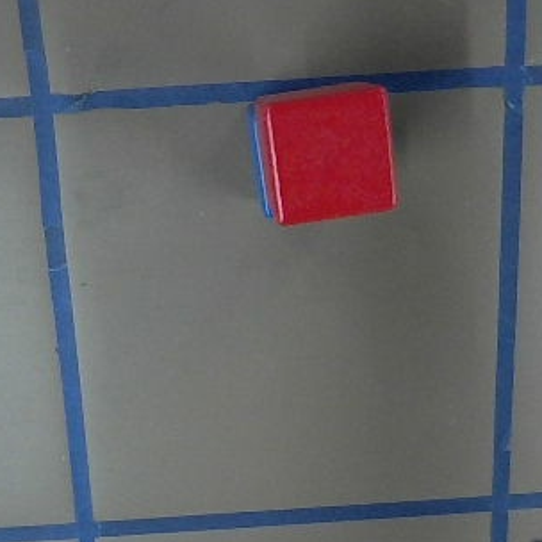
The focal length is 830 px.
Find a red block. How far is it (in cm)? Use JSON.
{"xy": [323, 141], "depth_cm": 36.4}
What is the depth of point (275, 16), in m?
0.407
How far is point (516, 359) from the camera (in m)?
0.455
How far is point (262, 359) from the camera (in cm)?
45.2
